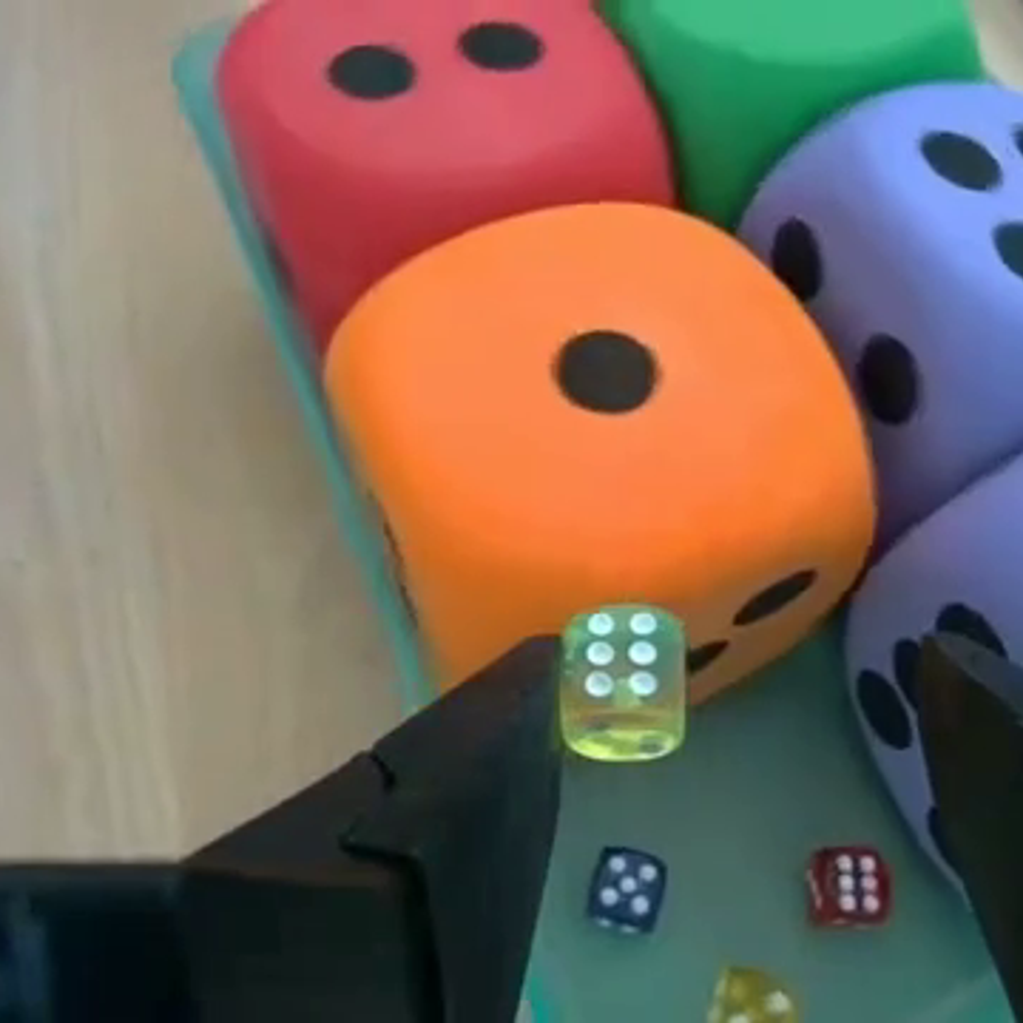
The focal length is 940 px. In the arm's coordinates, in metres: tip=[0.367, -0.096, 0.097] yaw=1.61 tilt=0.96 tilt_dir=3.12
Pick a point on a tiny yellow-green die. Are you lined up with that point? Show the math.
Tiny yellow-green die: pixel (623, 686)
Going straight down, the gripper lands at: (664, 873)
Error right in the image ≈ -0.014 m
Error up in the image ≈ 0.000 m
Image right, in the arm's axes = (cos(yaw), sin(yaw)) = (cos(1.61), sin(1.61)) = (-0.039, 0.999)
Image up, in the arm's axes = (-sin(yaw), cos(yaw)) = (-0.999, -0.039)
Move = error right × image right + error up × image up = -0.014 × (-0.039, 0.999) + 0.000 × (-0.999, -0.039) = (0.001, -0.014) m
Target = tip + move = (0.367, -0.096) + (0.001, -0.014) = (0.368, -0.110) m
Distance to move = √(0.001² + (-0.014)²) = 0.014 m
Lined up (within 0.02 m)? 0.014 < 0.02, so yes
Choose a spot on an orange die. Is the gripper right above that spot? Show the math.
Orange die: pixel (586, 427)
Going straight down, the gripper lands at: (664, 873)
Error right in the image ≈ -0.020 m
Error up in the image ≈ 0.049 m
Image right, in the arm's axes = (cos(yaw), sin(yaw)) = (cos(1.61), sin(1.61)) = (-0.039, 0.999)
Image up, in the arm's axes = (-sin(yaw), cos(yaw)) = (-0.999, -0.039)
Move = error right × image right + error up × image up = -0.020 × (-0.039, 0.999) + 0.049 × (-0.999, -0.039) = (-0.048, -0.022) m
Target = tip + move = (0.367, -0.096) + (-0.048, -0.022) = (0.319, -0.118) m
Distance to move = √((-0.048)² + (-0.022)²) = 0.053 m
Lined up (within 0.02 m)? 0.053 ≥ 0.02, so no
